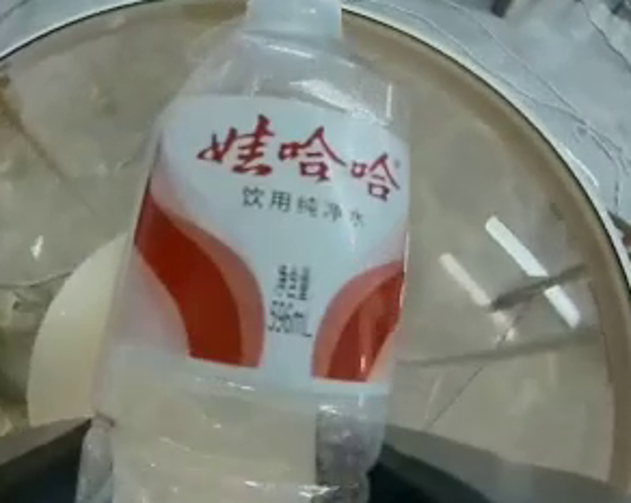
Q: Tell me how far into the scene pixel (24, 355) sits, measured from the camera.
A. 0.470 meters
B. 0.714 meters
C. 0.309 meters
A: A
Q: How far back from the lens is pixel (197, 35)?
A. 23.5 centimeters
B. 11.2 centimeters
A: A
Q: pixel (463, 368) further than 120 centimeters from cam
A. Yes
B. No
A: B
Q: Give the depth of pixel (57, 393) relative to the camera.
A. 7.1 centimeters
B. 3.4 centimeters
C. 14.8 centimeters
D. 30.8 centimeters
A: D
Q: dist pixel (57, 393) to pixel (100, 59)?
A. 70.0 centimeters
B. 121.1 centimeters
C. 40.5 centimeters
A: C
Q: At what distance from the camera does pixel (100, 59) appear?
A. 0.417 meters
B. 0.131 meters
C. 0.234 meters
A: C
